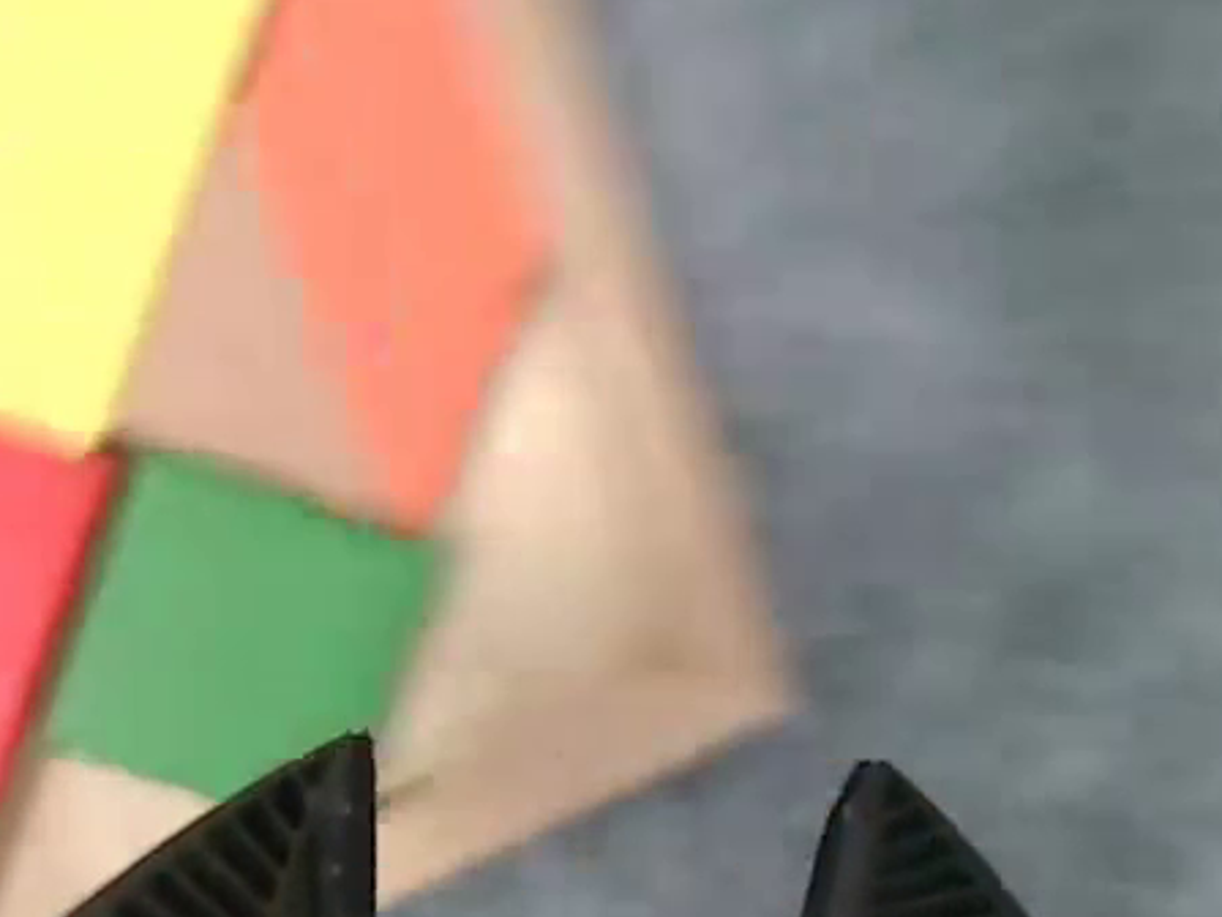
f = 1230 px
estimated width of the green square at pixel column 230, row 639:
4 centimeters
